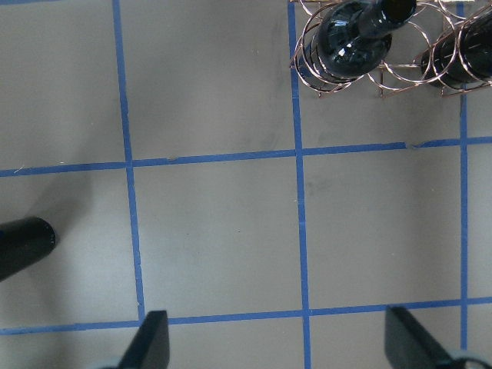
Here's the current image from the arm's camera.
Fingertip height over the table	36 cm
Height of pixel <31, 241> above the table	6 cm
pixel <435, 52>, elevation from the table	5 cm
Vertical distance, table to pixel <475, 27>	13 cm
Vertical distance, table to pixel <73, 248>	0 cm
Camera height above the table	51 cm
